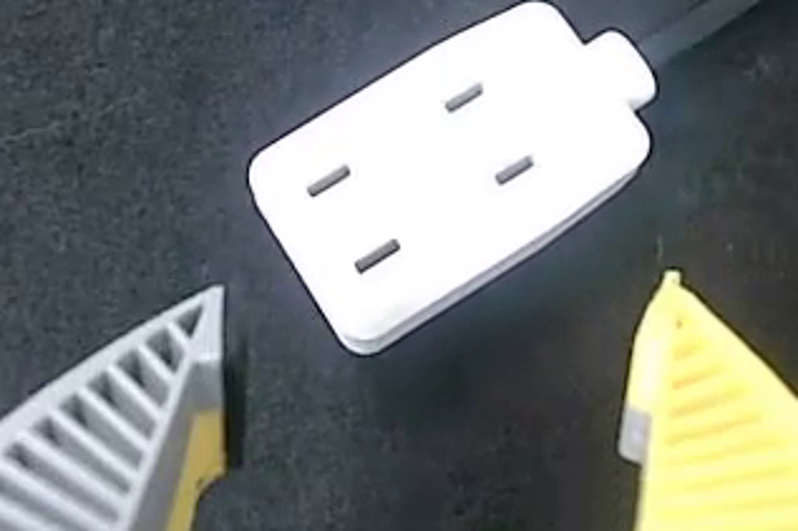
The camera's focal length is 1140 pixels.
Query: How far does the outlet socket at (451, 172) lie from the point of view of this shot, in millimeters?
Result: 151 millimeters.
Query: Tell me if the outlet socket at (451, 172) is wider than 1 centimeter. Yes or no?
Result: Yes.
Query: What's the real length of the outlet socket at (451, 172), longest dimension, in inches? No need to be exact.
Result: 2 inches.
